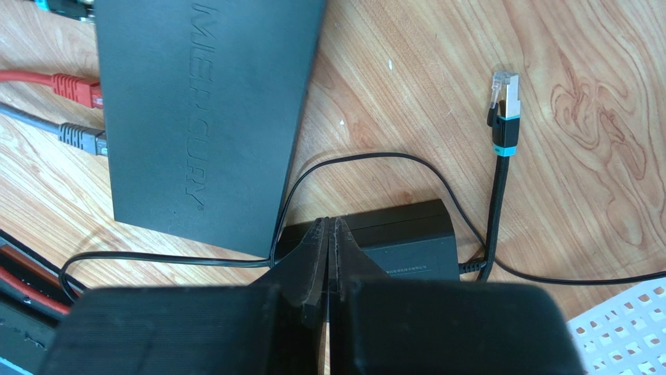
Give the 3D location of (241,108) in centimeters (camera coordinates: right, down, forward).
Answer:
(-4.3, -3.8, 16.5)

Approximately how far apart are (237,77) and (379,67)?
0.238 ft

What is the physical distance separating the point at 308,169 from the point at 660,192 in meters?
0.212

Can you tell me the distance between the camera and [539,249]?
0.226 meters

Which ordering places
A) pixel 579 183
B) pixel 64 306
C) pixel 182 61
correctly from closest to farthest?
1. pixel 182 61
2. pixel 579 183
3. pixel 64 306

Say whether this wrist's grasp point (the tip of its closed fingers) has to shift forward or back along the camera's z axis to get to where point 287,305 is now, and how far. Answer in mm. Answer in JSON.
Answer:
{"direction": "back", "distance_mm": 108}

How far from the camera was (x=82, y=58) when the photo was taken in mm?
184

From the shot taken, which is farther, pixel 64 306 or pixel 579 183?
pixel 64 306

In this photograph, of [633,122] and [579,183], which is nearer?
[633,122]

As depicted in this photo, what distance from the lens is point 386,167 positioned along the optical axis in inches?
8.02

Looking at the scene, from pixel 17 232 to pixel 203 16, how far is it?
9.41 inches

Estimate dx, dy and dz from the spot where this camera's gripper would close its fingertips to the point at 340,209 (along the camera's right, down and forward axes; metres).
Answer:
(0.008, -0.002, 0.071)

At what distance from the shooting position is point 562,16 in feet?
0.518

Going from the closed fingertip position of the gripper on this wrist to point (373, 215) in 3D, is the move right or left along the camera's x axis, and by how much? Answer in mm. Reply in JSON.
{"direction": "right", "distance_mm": 29}

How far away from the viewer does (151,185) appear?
192mm

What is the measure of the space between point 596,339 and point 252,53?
32.1cm

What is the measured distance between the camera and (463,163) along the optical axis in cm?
19.9

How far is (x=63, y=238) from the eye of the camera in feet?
0.828

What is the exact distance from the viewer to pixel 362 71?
0.581 feet

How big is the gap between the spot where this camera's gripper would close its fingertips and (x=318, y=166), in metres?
0.064

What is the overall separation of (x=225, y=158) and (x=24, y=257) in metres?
0.221

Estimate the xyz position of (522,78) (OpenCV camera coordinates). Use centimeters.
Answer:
(10.1, -5.6, 17.3)

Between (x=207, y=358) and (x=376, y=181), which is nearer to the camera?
(x=207, y=358)

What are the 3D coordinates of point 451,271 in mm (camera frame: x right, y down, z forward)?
(74, 51, 202)

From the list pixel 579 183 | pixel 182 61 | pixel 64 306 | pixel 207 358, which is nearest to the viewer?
pixel 207 358

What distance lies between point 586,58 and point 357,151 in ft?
0.410

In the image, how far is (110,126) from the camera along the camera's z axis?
0.175 meters
